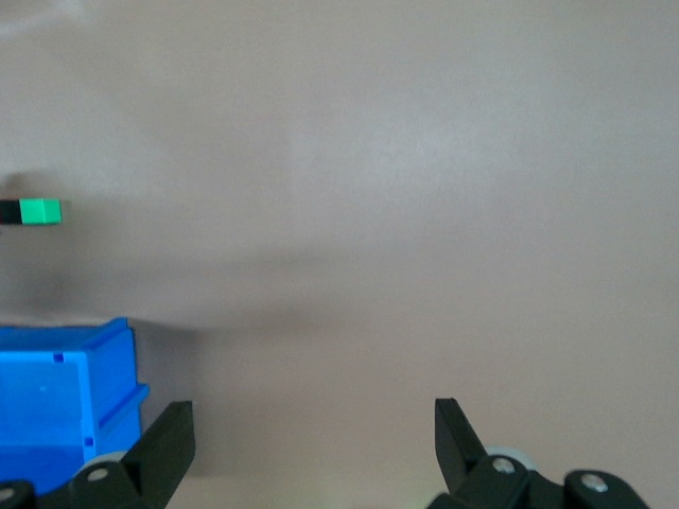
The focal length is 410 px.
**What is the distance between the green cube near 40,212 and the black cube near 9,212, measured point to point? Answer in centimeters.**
4.5 cm

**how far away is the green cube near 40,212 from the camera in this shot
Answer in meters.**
0.610 m

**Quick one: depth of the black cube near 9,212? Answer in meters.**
0.607 m

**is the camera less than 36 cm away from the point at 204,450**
no

